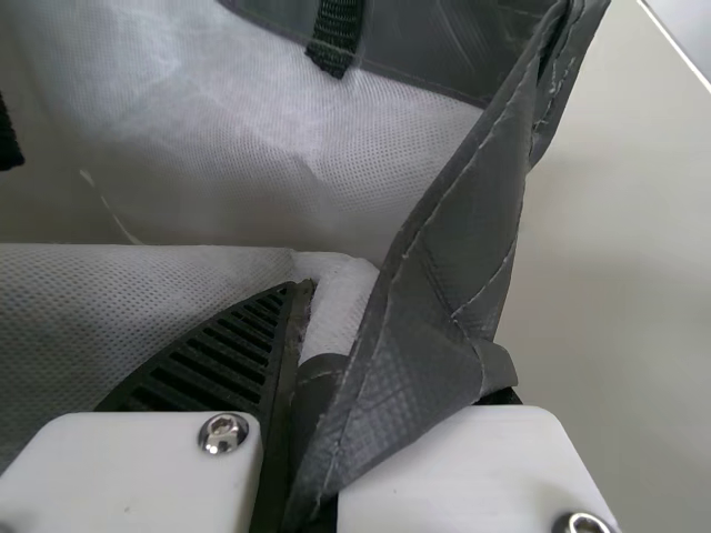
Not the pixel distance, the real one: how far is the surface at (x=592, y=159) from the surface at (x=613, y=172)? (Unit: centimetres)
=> 1.6 cm
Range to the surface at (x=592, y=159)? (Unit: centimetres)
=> 29.3 cm
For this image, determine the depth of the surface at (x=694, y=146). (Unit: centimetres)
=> 31.0 cm
